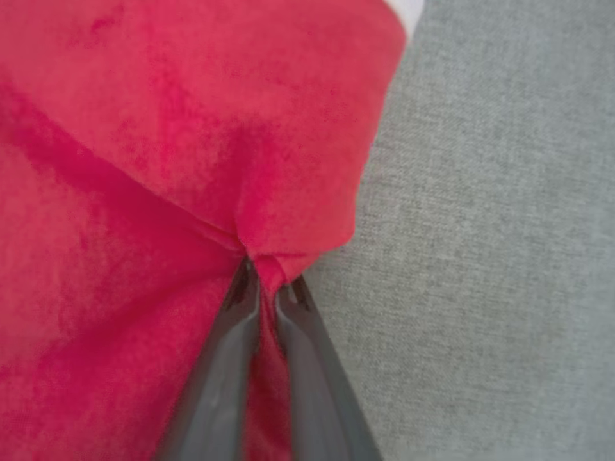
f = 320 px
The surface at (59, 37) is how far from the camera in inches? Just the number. 3.7
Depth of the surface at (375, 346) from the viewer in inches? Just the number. 3.9
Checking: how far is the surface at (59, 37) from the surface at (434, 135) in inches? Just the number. 4.8
